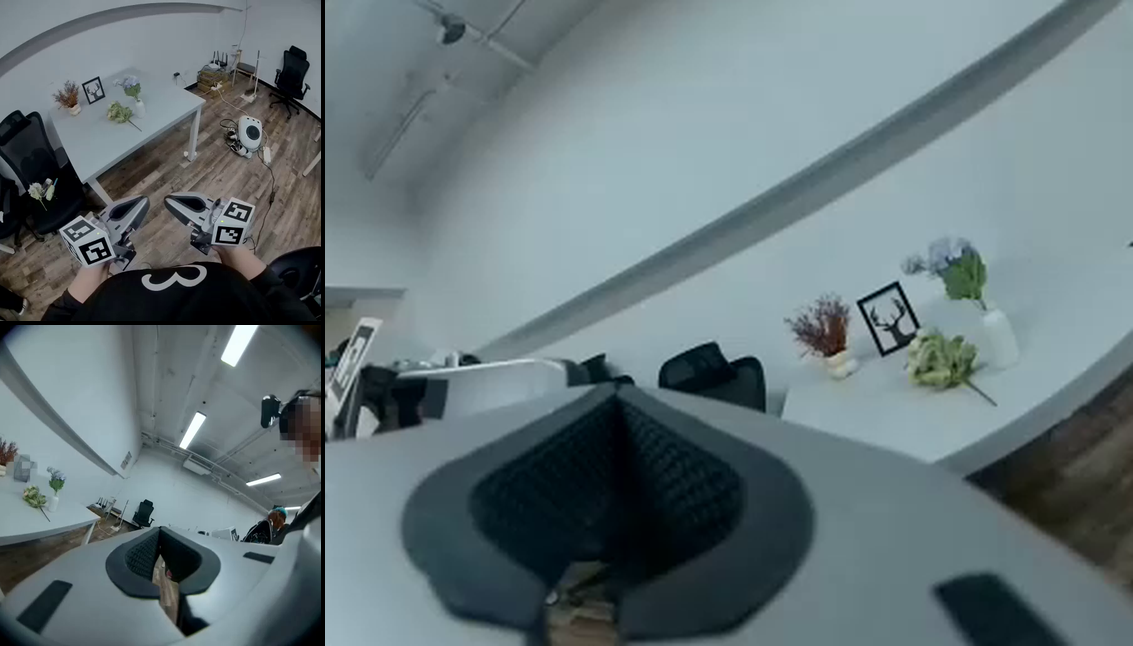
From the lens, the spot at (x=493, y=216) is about 1.69 metres away.
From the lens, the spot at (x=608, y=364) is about 1.77 metres away.
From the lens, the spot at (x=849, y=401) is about 0.97 metres away.
